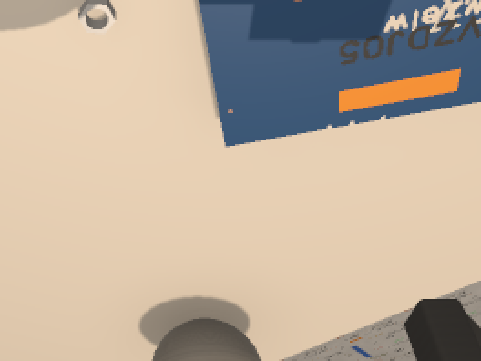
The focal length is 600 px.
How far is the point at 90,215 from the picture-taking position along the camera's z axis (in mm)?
248

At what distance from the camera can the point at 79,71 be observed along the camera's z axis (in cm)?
19.5

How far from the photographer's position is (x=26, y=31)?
18.2 cm

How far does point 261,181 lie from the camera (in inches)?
9.63

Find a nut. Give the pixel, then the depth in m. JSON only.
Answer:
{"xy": [91, 22], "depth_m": 0.181}

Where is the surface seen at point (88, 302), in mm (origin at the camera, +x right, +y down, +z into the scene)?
(-76, 62, 295)

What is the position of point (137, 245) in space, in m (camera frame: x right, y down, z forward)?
(-0.046, 0.029, 0.266)

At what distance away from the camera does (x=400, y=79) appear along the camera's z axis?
0.199m

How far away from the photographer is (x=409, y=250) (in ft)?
0.948

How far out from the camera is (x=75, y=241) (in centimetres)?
25.9

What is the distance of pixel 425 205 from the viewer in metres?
0.267
